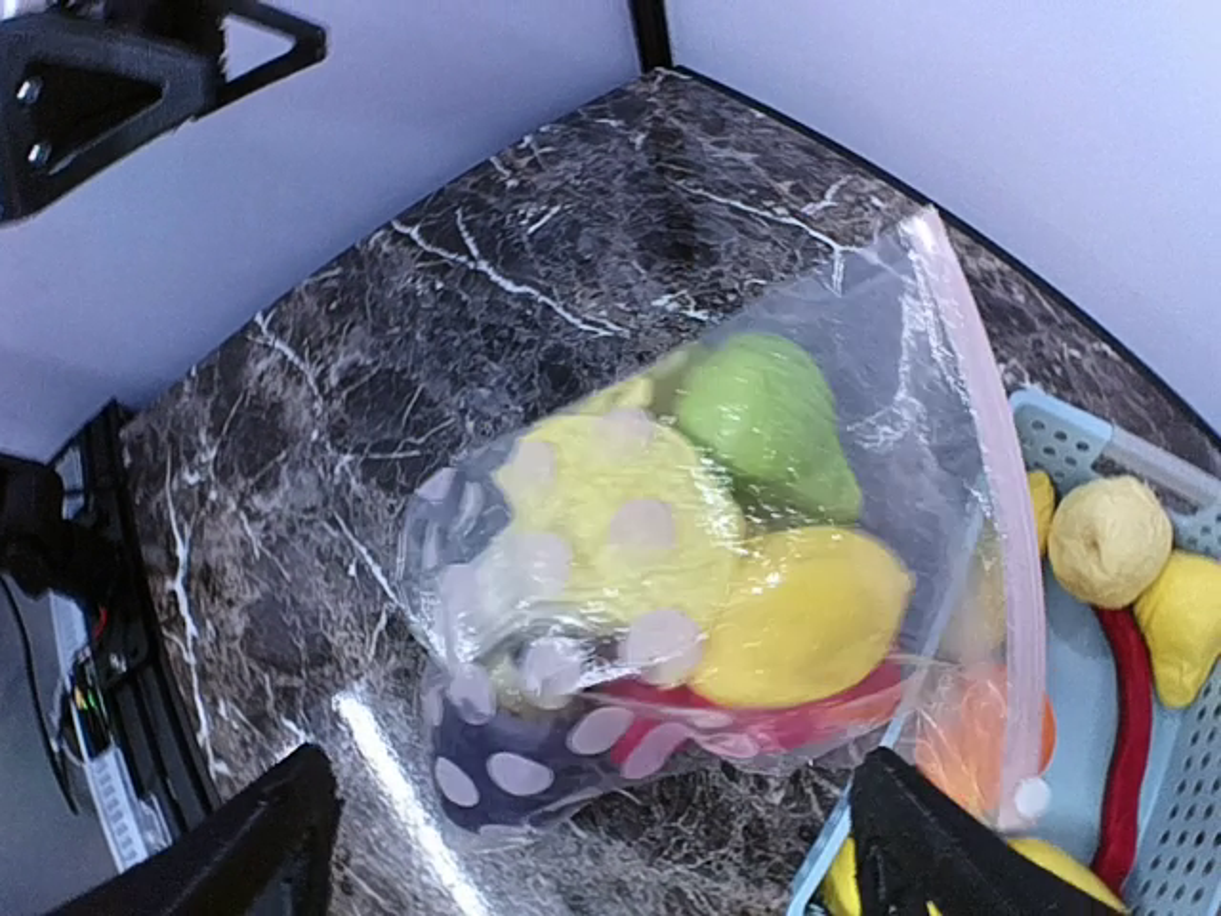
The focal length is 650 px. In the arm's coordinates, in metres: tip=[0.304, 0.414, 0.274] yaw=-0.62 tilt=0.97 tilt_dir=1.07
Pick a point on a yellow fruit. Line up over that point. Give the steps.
Yellow fruit: pixel (1113, 535)
Spot straight below the gripper: (679, 793)
Offset right in the picture ≈ 0.230 m
Offset up in the picture ≈ 0.091 m
Picture right, in the arm's axes = (cos(yaw), sin(yaw)) = (cos(-0.62), sin(-0.62)) = (0.814, -0.581)
Picture up, in the arm's axes = (-sin(yaw), cos(yaw)) = (0.581, 0.814)
Move = offset right · picture right + offset up · picture up = 0.230 · (0.814, -0.581) + 0.091 · (0.581, 0.814) = (0.240, -0.060) m
New position = tip + move = (0.304, 0.414) + (0.240, -0.060) = (0.544, 0.354) m
Distance to move = √(0.240² + (-0.060)²) = 0.247 m
Lined up before the move (within 0.02 m)? 0.247 ≥ 0.02, so no
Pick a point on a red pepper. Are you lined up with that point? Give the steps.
Red pepper: pixel (1134, 676)
Spot straight below the gripper: (679, 793)
Offset right in the picture ≈ 0.268 m
Offset up in the picture ≈ 0.024 m
Picture right, in the arm's axes = (cos(yaw), sin(yaw)) = (cos(-0.62), sin(-0.62)) = (0.814, -0.581)
Picture up, in the arm's axes = (-sin(yaw), cos(yaw)) = (0.581, 0.814)
Move = offset right · picture right + offset up · picture up = 0.268 · (0.814, -0.581) + 0.024 · (0.581, 0.814) = (0.232, -0.136) m
New position = tip + move = (0.304, 0.414) + (0.232, -0.136) = (0.536, 0.278) m
Distance to move = √(0.232² + (-0.136)²) = 0.269 m
Lined up (within 0.02 m)? 0.269 ≥ 0.02, so no
